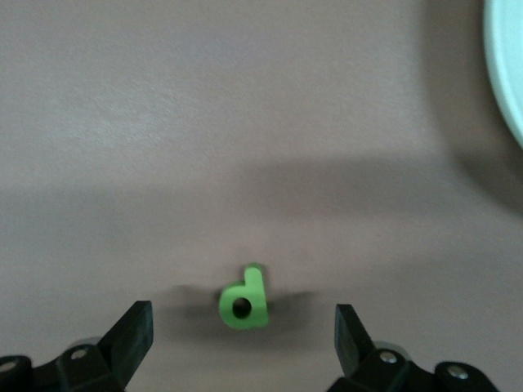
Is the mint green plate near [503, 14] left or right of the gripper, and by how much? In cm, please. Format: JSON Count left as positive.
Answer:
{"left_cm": -10.7}
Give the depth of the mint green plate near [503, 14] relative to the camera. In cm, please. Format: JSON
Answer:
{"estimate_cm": 12.7}
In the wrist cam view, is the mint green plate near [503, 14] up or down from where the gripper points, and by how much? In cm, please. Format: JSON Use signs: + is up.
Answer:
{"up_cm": 14.0}
